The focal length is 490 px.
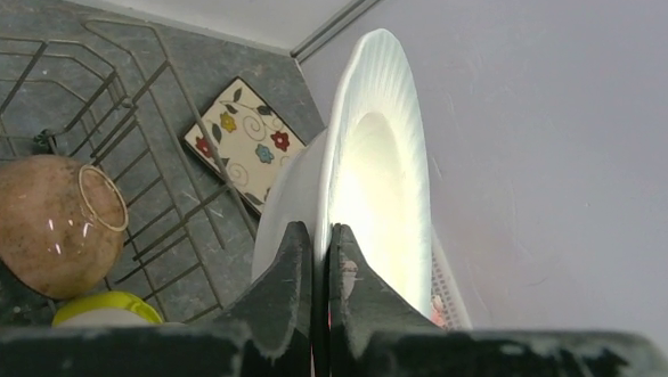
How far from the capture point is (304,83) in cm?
102.6

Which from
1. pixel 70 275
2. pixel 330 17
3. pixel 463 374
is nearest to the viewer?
pixel 463 374

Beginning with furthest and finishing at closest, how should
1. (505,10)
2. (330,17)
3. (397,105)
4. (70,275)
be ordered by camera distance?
(330,17) → (505,10) → (70,275) → (397,105)

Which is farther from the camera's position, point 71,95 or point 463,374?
point 71,95

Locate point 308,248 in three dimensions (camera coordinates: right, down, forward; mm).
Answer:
(-6, 14, 119)

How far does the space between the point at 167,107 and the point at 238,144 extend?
122 millimetres

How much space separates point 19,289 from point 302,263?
1.508 feet

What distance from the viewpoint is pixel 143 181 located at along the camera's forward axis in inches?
24.37

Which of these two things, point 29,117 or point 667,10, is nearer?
point 29,117

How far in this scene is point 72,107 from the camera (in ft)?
1.92

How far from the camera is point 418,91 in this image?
935 mm

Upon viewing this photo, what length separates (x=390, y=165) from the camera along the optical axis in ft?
0.80

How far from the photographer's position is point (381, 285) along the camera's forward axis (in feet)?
0.31

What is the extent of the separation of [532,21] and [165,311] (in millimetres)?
717

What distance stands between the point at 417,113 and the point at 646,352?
0.22 meters

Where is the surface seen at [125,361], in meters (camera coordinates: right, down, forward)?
(-0.014, 0.012, 0.033)

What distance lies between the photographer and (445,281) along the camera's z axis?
0.90 m

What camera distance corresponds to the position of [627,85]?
739mm

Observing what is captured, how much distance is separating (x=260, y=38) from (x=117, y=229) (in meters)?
0.64

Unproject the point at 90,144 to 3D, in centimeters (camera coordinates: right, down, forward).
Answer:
(-28.8, -5.3, 57.6)

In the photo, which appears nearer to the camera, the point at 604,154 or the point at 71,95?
the point at 71,95

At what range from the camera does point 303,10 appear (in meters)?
0.94

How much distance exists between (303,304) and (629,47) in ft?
2.70
